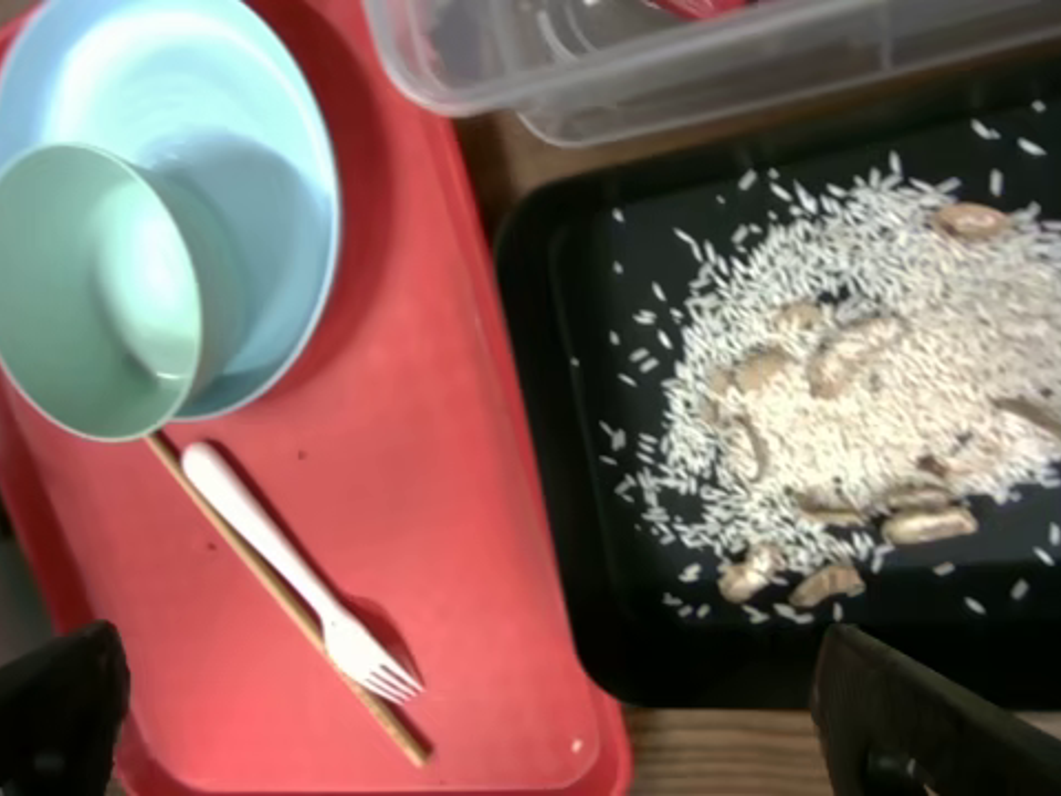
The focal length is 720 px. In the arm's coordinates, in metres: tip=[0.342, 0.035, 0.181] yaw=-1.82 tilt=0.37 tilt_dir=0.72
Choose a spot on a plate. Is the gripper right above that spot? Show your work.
Plate: at (162, 80)
Where the gripper would land: (625, 385)
Error right in the image ≈ -0.197 m
Error up in the image ≈ 0.118 m
Image right, in the arm's axes = (cos(yaw), sin(yaw)) = (cos(-1.82), sin(-1.82)) = (-0.247, -0.969)
Image up, in the arm's axes = (-sin(yaw), cos(yaw)) = (0.969, -0.247)
Move = error right × image right + error up × image up = -0.197 × (-0.247, -0.969) + 0.118 × (0.969, -0.247) = (0.163, 0.162) m
New position = tip + move = (0.342, 0.035) + (0.163, 0.162) = (0.505, 0.197) m
Length of the move = √(0.163² + 0.162²) = 0.230 m
Lined up (within 0.02 m)? 0.230 ≥ 0.02, so no
